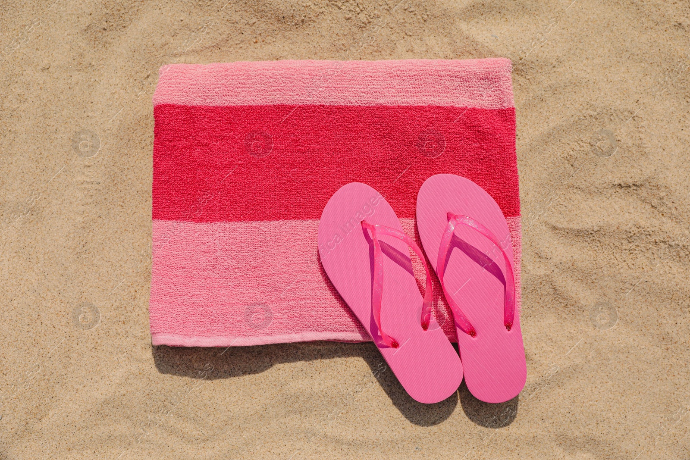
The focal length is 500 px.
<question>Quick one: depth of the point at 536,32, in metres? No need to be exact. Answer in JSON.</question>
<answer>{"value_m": 0.58}</answer>
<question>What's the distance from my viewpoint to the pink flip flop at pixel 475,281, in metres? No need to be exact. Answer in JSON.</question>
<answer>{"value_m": 0.55}</answer>
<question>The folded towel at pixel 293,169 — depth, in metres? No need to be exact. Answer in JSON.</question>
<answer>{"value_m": 0.55}</answer>
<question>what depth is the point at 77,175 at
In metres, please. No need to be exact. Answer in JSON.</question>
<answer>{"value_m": 0.57}</answer>
